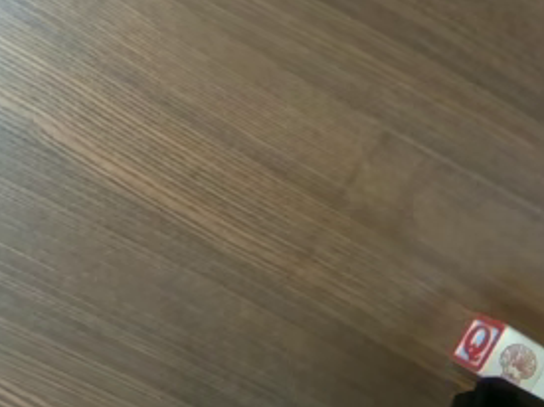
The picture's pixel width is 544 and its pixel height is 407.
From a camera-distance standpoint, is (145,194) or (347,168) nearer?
(145,194)

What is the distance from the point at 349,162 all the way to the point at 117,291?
14.3 centimetres

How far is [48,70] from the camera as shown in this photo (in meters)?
0.318

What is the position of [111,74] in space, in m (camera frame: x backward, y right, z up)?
(-0.327, -0.084, 0.068)

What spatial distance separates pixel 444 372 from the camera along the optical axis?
38.4cm

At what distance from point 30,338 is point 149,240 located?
0.267ft

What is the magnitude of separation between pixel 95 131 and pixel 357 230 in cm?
15.2

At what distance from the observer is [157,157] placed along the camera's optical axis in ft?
1.100

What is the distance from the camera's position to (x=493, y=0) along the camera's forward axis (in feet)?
1.243

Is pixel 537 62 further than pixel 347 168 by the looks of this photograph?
Yes

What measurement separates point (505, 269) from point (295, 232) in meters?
0.124

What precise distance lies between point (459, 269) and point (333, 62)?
0.136m

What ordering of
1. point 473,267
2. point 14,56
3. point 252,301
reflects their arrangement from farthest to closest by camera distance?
point 473,267 → point 252,301 → point 14,56

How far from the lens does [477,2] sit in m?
0.377

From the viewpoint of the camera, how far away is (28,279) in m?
0.321

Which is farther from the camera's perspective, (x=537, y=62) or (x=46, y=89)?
(x=537, y=62)

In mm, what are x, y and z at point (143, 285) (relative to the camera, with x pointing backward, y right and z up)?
(-337, -69, -44)

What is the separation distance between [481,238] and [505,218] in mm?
18

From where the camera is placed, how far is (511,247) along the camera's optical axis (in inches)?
15.34

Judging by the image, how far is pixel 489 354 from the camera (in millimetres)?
359

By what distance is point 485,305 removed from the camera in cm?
38.8

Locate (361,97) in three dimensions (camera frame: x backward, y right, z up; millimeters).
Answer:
(-362, 46, 58)

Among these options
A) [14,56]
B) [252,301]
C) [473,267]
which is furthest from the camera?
[473,267]
